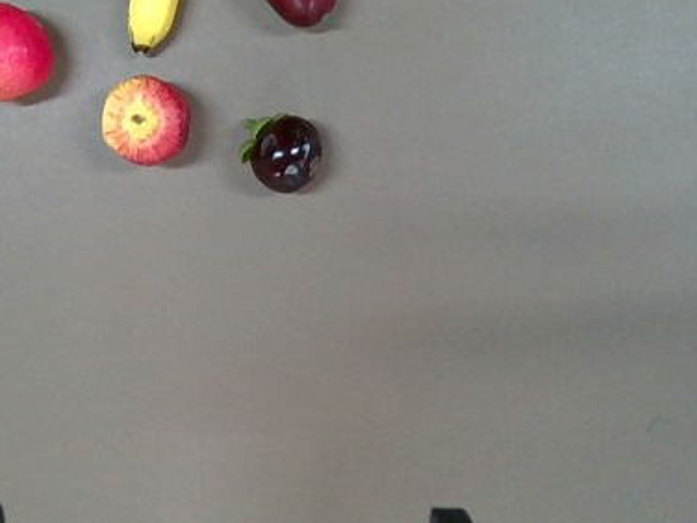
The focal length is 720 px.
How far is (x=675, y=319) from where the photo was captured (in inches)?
25.86

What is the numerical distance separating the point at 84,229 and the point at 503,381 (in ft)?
1.295

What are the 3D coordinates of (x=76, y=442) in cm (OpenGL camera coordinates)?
(-25.3, -16.9, -64.3)

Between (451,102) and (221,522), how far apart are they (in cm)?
43.3

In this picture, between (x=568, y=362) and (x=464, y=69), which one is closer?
(x=464, y=69)

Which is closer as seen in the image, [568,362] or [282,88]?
[282,88]

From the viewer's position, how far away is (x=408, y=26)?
599 millimetres

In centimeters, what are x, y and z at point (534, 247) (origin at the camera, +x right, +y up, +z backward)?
(15.7, 1.2, -63.8)

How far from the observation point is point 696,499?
69.0 centimetres

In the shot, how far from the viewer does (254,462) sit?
0.657 metres

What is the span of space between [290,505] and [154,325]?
0.694 feet

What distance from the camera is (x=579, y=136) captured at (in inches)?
24.53

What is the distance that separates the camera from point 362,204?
622 mm

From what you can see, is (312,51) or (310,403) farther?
(310,403)

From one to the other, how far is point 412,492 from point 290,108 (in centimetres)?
36.5

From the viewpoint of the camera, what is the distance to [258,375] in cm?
64.3

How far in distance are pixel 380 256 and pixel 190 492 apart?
0.930 feet

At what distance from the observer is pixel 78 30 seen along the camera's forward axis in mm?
582

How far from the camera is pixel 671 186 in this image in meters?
0.635

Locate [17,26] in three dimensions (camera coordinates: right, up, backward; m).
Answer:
(-0.252, 0.180, -0.524)

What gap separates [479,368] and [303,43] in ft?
1.049
